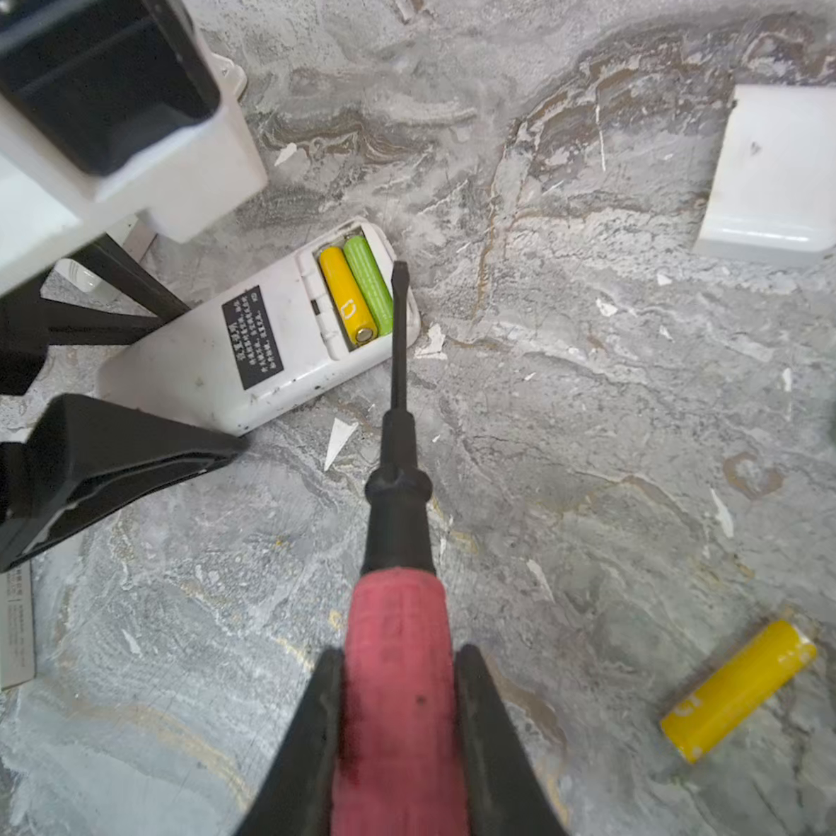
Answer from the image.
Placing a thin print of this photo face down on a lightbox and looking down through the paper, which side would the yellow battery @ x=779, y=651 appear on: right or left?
left
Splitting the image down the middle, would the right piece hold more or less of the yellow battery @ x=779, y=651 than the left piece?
more
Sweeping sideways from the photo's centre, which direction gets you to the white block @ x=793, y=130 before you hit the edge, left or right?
right
